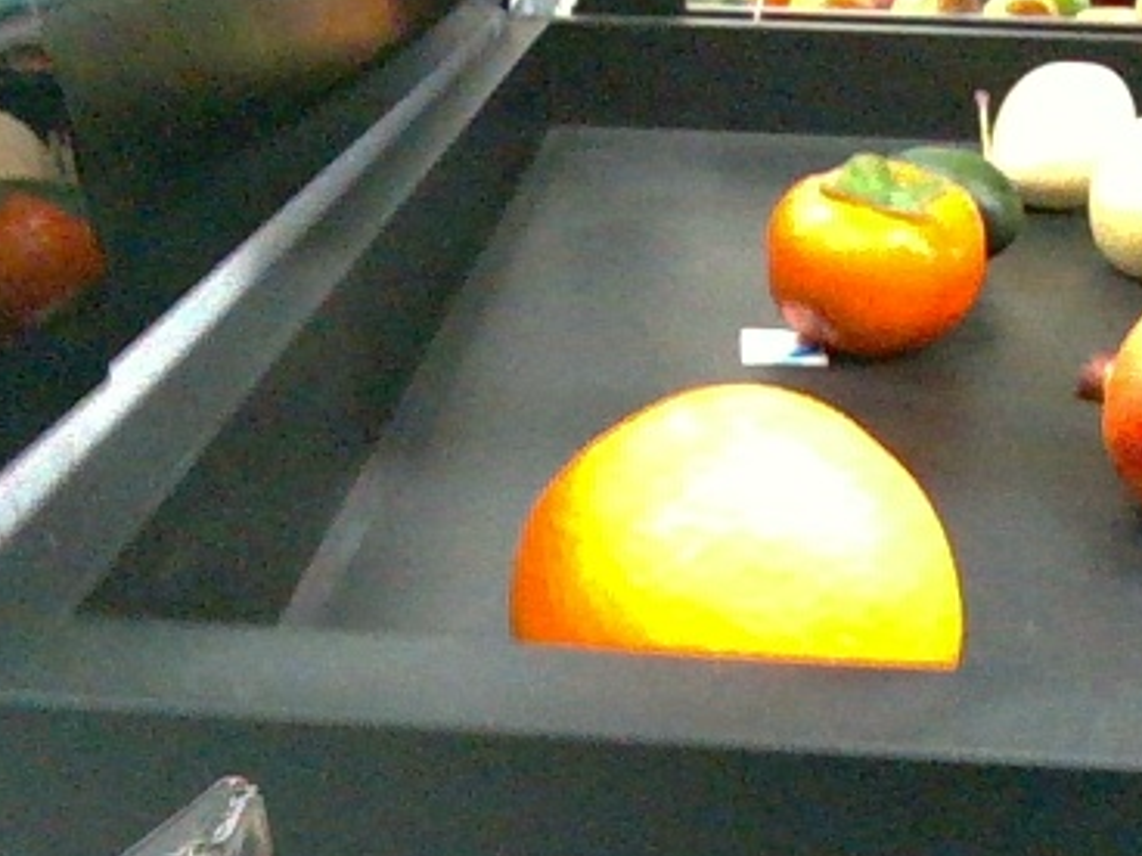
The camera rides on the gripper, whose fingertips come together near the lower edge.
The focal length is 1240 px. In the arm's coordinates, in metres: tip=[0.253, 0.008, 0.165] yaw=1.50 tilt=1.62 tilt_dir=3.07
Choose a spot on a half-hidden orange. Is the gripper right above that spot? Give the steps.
Half-hidden orange: at (740, 525)
Going straight down, the gripper lands: below the image
Error right in the image ≈ 0.010 m
Error up in the image ≈ 0.126 m
Image right, in the arm's axes = (cos(yaw), sin(yaw)) = (cos(1.50), sin(1.50)) = (0.071, 0.997)
Image up, in the arm's axes = (-sin(yaw), cos(yaw)) = (-0.997, 0.071)
Move = error right × image right + error up × image up = 0.010 × (0.071, 0.997) + 0.126 × (-0.997, 0.071) = (-0.125, 0.019) m
Goal = tip + move = (0.253, 0.008) + (-0.125, 0.019) = (0.128, 0.027) m
Length of the move = √((-0.125)² + 0.019²) = 0.126 m
Lined up (within 0.02 m)? 0.126 ≥ 0.02, so no
